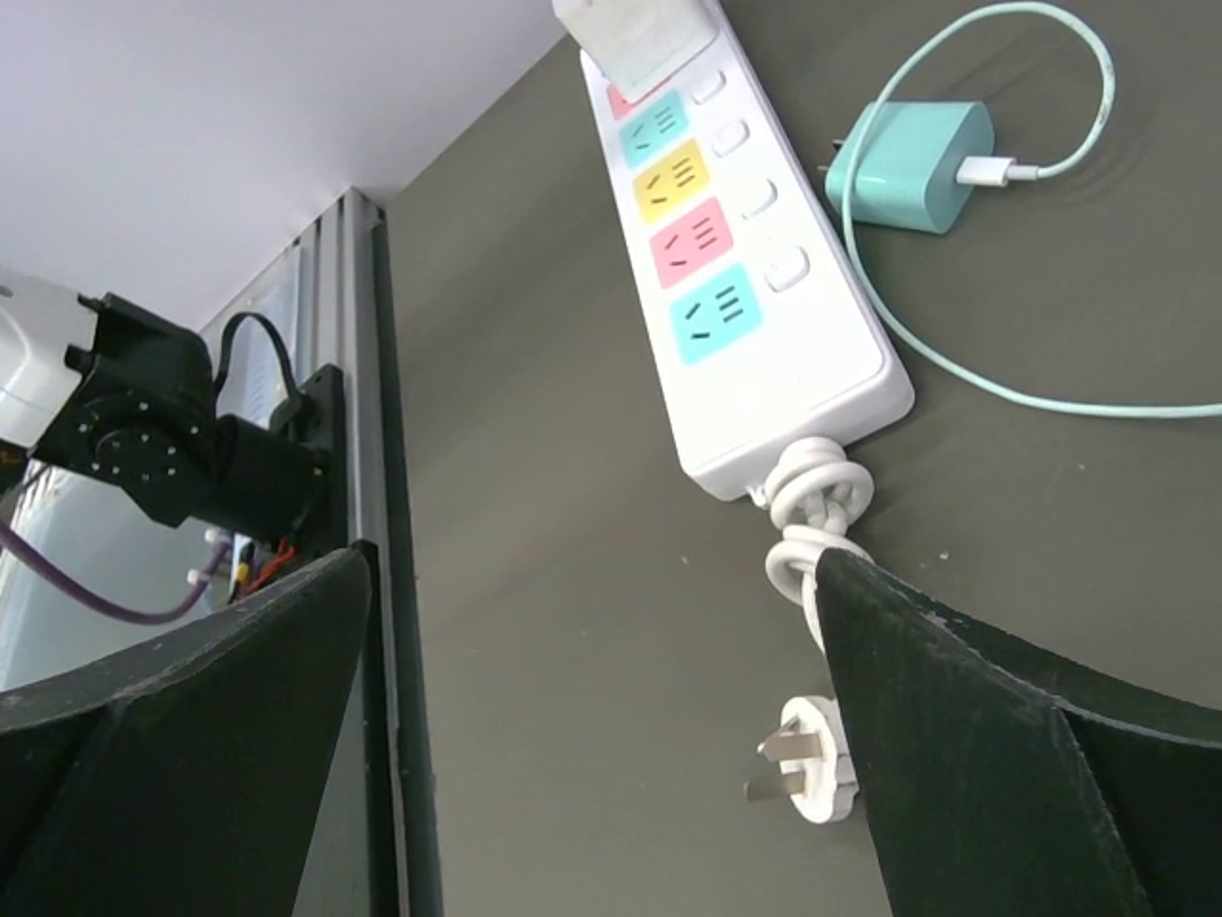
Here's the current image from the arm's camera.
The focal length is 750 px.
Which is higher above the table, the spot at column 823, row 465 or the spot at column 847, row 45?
The spot at column 823, row 465
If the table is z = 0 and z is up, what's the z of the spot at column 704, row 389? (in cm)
About 3.0 centimetres
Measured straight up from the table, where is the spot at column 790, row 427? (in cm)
About 2.9 centimetres
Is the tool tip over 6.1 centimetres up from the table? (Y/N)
Y
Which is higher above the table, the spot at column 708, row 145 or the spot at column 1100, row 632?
The spot at column 708, row 145
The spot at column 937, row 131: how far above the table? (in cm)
About 2.7 centimetres
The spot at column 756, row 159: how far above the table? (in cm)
About 3.0 centimetres
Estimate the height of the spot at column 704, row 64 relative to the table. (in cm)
About 3.0 centimetres
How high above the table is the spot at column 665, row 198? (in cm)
About 3.0 centimetres
